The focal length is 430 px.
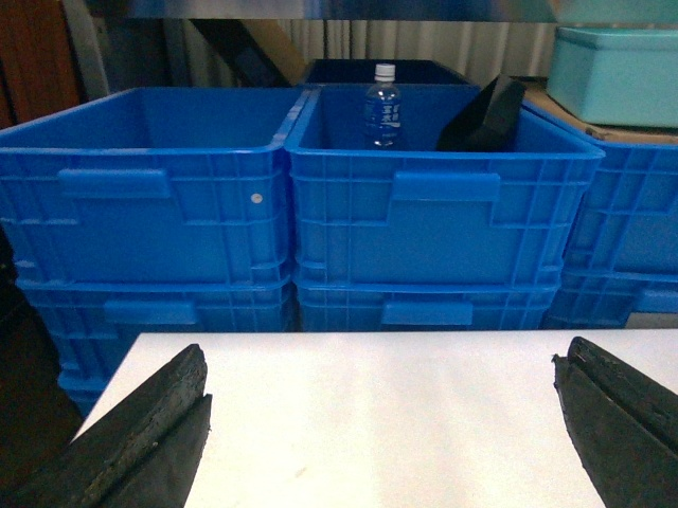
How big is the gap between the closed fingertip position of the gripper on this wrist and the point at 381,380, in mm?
349

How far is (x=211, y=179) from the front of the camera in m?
0.413

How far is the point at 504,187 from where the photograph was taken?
0.427 meters

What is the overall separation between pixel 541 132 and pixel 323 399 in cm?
41.3

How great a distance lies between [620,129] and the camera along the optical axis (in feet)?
1.730

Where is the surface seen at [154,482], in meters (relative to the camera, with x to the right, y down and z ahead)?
(-0.035, 0.040, 0.077)

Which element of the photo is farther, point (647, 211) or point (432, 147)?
point (432, 147)

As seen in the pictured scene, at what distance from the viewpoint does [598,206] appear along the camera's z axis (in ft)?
1.596

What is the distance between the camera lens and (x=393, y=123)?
70.8 cm

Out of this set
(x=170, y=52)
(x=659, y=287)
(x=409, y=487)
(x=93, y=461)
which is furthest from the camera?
(x=170, y=52)

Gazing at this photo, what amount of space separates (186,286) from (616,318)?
535mm

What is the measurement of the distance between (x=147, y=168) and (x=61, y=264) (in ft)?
0.538

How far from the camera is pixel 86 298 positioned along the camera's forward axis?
49.2 centimetres

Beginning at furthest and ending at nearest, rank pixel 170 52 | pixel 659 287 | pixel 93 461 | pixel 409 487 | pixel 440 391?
pixel 170 52 → pixel 659 287 → pixel 440 391 → pixel 409 487 → pixel 93 461

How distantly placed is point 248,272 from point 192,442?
389mm

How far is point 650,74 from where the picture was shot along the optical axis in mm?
492

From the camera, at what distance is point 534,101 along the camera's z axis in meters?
0.672

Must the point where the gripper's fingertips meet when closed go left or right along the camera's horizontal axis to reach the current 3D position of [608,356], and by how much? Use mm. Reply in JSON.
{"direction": "right", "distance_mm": 46}

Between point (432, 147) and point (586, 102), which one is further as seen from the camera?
point (432, 147)

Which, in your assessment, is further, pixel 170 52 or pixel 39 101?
pixel 170 52

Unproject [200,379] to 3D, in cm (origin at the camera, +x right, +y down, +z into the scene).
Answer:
(-3.4, 2.7, 9.8)

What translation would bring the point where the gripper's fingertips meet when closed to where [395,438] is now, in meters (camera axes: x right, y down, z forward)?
(0.033, 0.132, 0.277)

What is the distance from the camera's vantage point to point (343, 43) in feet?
5.856

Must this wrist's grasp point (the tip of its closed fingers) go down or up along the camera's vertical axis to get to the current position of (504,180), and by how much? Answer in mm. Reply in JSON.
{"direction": "up", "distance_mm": 105}

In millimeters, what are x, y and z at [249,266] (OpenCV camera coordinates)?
(-108, 3, 467)

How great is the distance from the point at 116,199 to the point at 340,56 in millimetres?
1605
